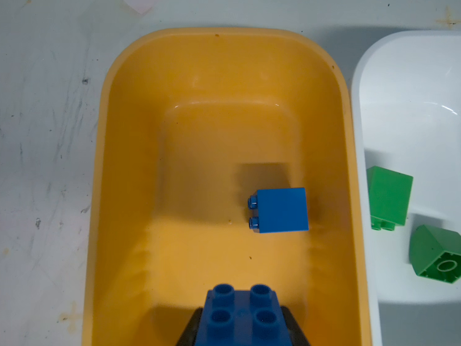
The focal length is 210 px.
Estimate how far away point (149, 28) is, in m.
0.216
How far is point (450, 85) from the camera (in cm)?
18.0
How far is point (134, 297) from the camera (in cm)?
16.1
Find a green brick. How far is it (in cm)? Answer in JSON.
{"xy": [442, 256], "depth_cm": 16.9}
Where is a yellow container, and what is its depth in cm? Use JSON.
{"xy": [226, 106], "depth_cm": 20.0}
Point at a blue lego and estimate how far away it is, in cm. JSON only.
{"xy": [242, 335], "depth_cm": 7.1}
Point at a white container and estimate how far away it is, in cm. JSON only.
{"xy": [448, 91], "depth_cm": 18.6}
